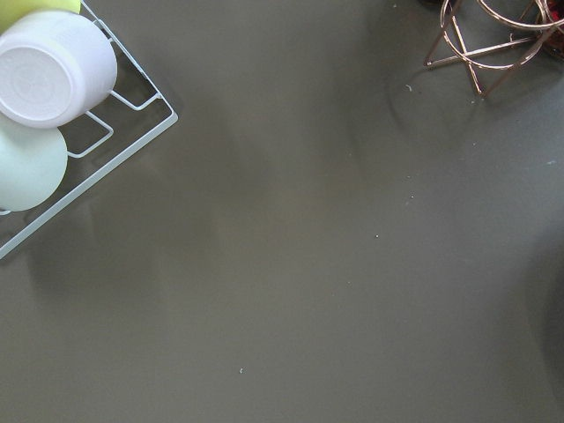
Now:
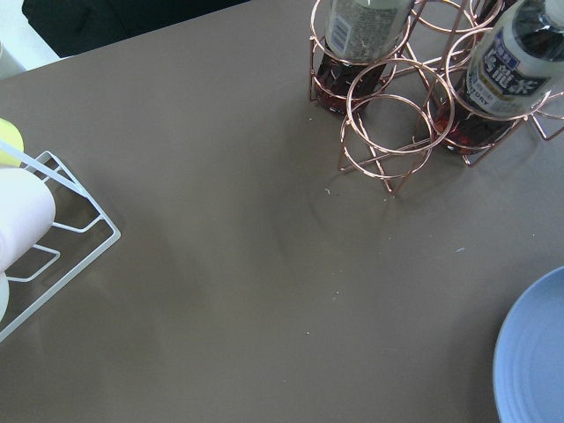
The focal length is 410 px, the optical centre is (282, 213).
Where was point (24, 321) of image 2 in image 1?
[73, 200]
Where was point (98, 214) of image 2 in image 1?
[155, 92]
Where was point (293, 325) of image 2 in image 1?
[360, 227]
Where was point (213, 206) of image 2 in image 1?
[281, 95]
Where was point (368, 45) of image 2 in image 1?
out of view
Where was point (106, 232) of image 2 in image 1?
[162, 113]
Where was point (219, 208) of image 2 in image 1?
[287, 97]
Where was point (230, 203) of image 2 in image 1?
[299, 92]
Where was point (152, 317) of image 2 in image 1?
[209, 207]
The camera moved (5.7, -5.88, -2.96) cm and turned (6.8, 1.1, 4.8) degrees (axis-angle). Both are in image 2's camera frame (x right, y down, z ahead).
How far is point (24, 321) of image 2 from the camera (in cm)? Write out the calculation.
In image 1: (73, 200)
Lens distortion: small
Without the rotation = (73, 200) rotated by (-6.8, -1.1, -4.8) degrees = (63, 267)
Shift in y = 267 - 321 = -54 px
Pixels from centre = 267 - 213 = 54 px
Depth = (focal length * move down - pixels from centre * move ahead) / shift = (410 * (-5.88) - 54 * (-2.96)) / (-54) = (-2410.8 - (-159.84)) / (-54) = -2250.96 / (-54) = 41.7 cm
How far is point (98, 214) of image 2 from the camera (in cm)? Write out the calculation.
In image 1: (155, 92)
Lens distortion: small
Without the rotation = (155, 92) rotated by (-6.8, -1.1, -4.8) degrees = (142, 154)
Shift in y = 154 - 214 = -60 px
Pixels from centre = 154 - 213 = -59 px
Depth = (focal length * move down - pixels from centre * move ahead) / shift = (410 * (-5.88) - (-59) * (-2.96)) / (-60) = (-2410.8 - 174.64) / (-60) = -2585.44 / (-60) = 43.1 cm
